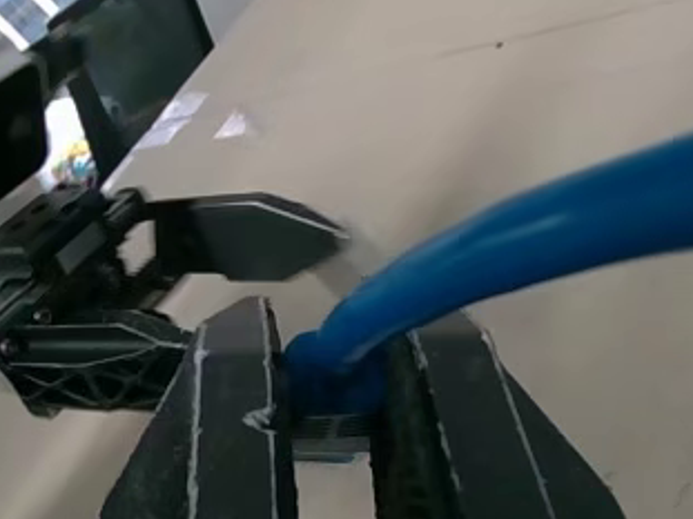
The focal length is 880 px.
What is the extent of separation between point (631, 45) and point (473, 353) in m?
0.278

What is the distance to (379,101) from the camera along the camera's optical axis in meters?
0.448

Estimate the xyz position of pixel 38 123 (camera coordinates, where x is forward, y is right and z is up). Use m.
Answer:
(0.255, -0.093, 0.041)

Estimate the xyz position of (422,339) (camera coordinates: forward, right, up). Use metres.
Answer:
(0.079, 0.006, -0.007)

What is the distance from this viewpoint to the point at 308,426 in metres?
0.086

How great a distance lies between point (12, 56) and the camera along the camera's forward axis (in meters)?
0.241

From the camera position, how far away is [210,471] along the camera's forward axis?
0.065 meters

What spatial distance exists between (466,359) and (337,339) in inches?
0.44

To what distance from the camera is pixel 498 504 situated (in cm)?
6.5

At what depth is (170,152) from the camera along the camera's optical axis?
2.115 feet

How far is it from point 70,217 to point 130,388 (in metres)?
0.061

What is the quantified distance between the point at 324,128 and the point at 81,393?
27.4cm

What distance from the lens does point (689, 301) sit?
23.3cm

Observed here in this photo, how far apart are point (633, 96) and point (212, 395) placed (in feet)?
0.867

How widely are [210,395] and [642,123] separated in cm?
24.9

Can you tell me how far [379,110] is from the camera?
1.441 ft

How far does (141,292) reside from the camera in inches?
10.61

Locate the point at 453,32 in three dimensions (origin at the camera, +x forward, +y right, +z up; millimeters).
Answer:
(441, 52, 113)
